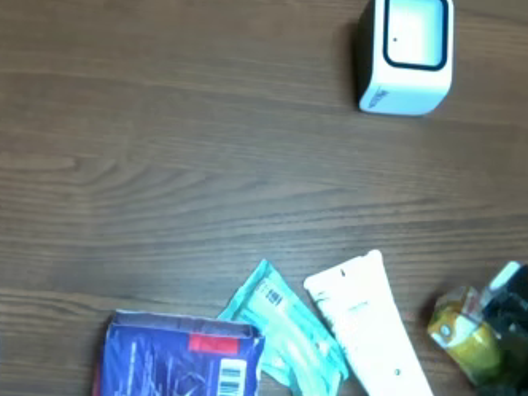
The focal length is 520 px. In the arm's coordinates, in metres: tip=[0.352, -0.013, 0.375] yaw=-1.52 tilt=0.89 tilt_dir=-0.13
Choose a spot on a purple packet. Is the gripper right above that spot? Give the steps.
Purple packet: at (177, 379)
Spot straight below the gripper: (160, 354)
Gap right in the picture ~ 0.014 m
Gap up in the picture ~ -0.017 m
Picture right, in the arm's axes = (cos(yaw), sin(yaw)) = (cos(-1.52), sin(-1.52)) = (0.051, -0.999)
Picture up, in the arm's axes = (-sin(yaw), cos(yaw)) = (0.999, 0.051)
Move = gap right * picture right + gap up * picture up = 0.014 * (0.051, -0.999) + (-0.017) * (0.999, 0.051) = (-0.016, -0.015) m
Goal = tip + move = (0.352, -0.013) + (-0.016, -0.015) = (0.336, -0.028) m
Length of the move = sqrt((-0.016)**2 + (-0.015)**2) = 0.022 m
Lined up (within 0.02 m)? 0.022 >= 0.02, so no
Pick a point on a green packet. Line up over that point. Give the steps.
Green packet: at (304, 363)
Spot straight below the gripper: (160, 354)
Gap right in the picture ~ 0.122 m
Gap up in the picture ~ -0.005 m
Picture right, in the arm's axes = (cos(yaw), sin(yaw)) = (cos(-1.52), sin(-1.52)) = (0.051, -0.999)
Picture up, in the arm's axes = (-sin(yaw), cos(yaw)) = (0.999, 0.051)
Move = gap right * picture right + gap up * picture up = 0.122 * (0.051, -0.999) + (-0.005) * (0.999, 0.051) = (0.001, -0.122) m
Goal = tip + move = (0.352, -0.013) + (0.001, -0.122) = (0.353, -0.135) m
Length of the move = sqrt(0.001**2 + (-0.122)**2) = 0.122 m
Lined up already (within 0.02 m)? 0.122 >= 0.02, so no
